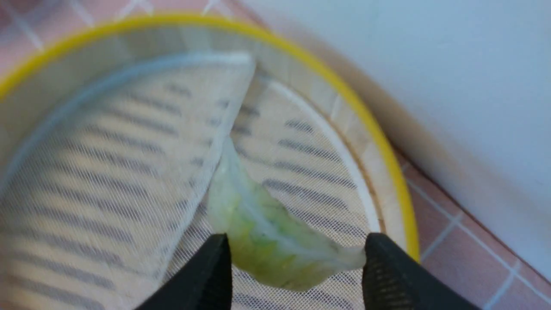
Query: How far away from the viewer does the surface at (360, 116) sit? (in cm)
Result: about 22.6 centimetres
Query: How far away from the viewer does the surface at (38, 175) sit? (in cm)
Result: about 24.0 centimetres
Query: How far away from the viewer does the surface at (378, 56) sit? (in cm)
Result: about 22.5 centimetres
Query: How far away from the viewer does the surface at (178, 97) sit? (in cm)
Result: about 25.7 centimetres
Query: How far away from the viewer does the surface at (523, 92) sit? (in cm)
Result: about 16.8 centimetres
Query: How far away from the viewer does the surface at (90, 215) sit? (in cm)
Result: about 24.0 centimetres
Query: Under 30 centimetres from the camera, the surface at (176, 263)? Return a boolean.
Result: true
